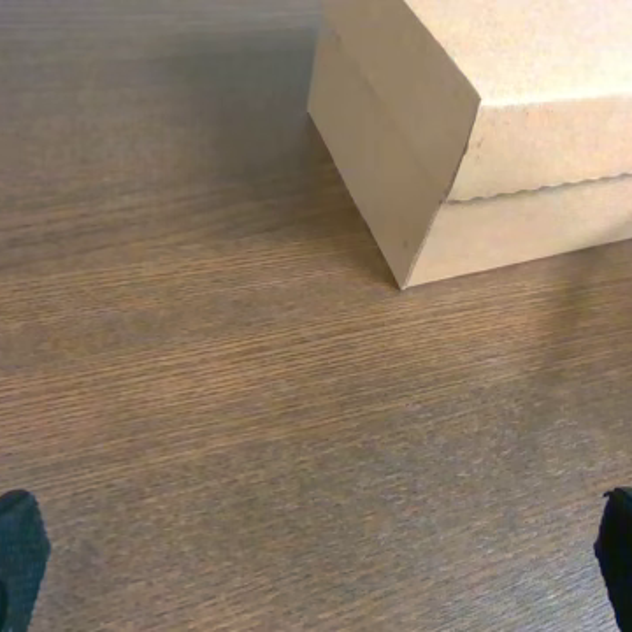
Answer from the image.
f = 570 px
Distance the end effector must still advance to draw level with the box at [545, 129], in cm? Roughly is fine. Spell it out.
thirteen centimetres

Is the box found on the right side of the jaws from the camera's view? Answer yes or no.
yes

From what the wrist cam shows, up or down to be dead-on the box?
up

